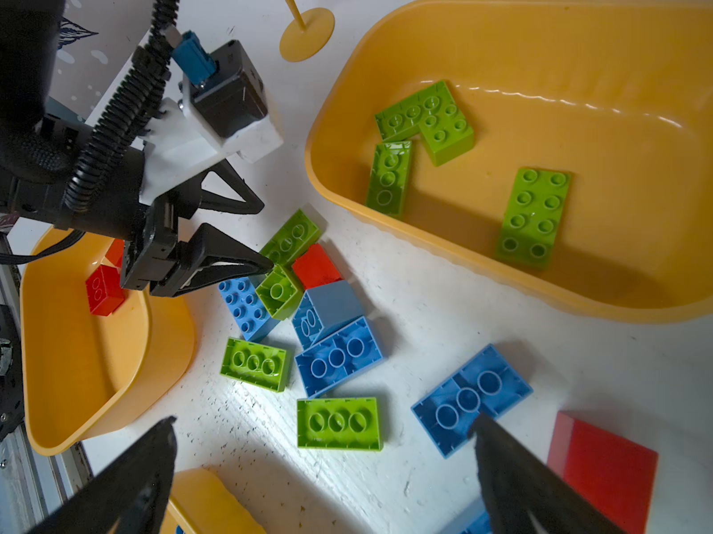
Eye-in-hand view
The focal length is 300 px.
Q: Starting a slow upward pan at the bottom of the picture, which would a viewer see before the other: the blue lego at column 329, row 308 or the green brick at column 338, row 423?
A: the green brick
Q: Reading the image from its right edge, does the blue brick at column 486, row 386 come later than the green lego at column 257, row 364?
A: no
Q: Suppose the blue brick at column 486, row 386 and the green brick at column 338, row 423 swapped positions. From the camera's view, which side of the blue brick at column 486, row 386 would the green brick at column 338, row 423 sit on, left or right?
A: right
